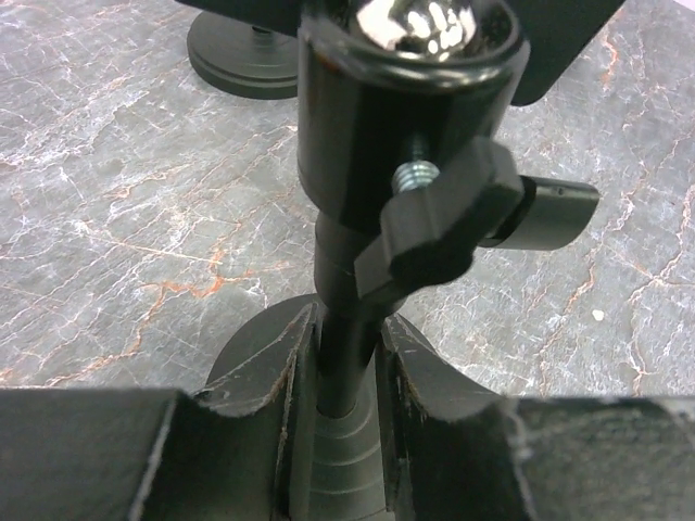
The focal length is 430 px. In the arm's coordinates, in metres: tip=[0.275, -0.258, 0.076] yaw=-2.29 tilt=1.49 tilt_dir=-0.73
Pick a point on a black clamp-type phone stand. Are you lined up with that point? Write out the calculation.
Black clamp-type phone stand: pixel (329, 415)
Where the gripper would land if lowered vertically: (349, 315)
Offset right in the picture: about -0.004 m
Offset up in the picture: about -0.022 m
Picture right, in the arm's axes = (cos(yaw), sin(yaw)) = (cos(-2.29), sin(-2.29)) = (-0.659, -0.752)
Picture up, in the arm's axes = (-sin(yaw), cos(yaw)) = (0.752, -0.659)
Move = offset right * picture right + offset up * picture up = -0.004 * (-0.659, -0.752) + (-0.022) * (0.752, -0.659) = (-0.014, 0.018) m
Goal = tip + move = (0.275, -0.258) + (-0.014, 0.018) = (0.261, -0.240) m
Distance to move = sqrt((-0.014)^2 + 0.018^2) = 0.023 m
Lined up (within 0.02 m)? 0.023 >= 0.02, so no
